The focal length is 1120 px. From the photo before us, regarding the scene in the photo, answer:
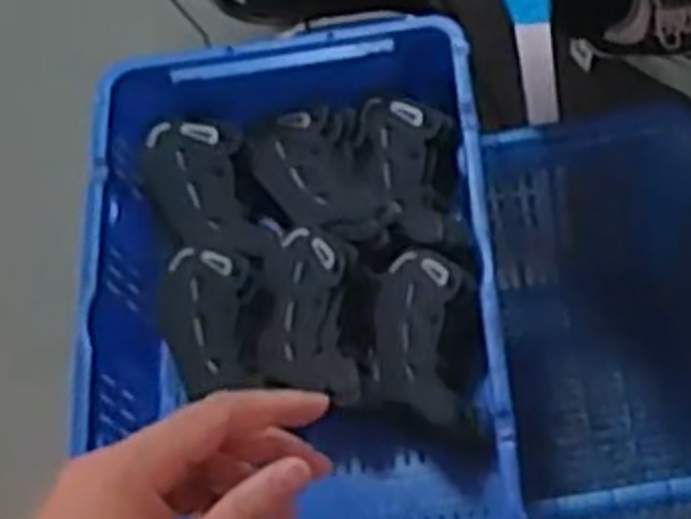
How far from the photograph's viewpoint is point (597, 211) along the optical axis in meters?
1.58

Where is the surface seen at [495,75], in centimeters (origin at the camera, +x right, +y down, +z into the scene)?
(23.2, -28.5, 171.9)

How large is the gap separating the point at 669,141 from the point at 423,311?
0.45 m

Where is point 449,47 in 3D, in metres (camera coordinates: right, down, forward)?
(0.124, -0.253, 1.331)

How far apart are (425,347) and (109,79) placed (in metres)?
0.51

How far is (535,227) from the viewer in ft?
5.38

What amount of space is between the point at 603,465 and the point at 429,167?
0.60m

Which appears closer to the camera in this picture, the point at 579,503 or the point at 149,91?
the point at 579,503

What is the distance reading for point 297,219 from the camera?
4.472 ft

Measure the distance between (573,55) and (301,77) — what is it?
0.71 metres

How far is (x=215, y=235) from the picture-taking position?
1.38 meters

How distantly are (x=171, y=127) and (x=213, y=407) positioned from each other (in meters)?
0.99

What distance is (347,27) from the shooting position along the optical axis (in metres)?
1.41

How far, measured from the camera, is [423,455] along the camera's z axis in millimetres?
1276

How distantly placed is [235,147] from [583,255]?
0.55m

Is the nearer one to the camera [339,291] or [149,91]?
[339,291]

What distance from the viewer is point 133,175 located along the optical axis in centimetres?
141.5

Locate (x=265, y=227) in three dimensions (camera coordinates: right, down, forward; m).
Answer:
(-0.091, -0.039, 1.385)

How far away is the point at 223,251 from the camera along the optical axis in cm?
136.1

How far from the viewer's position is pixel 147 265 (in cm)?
139.4
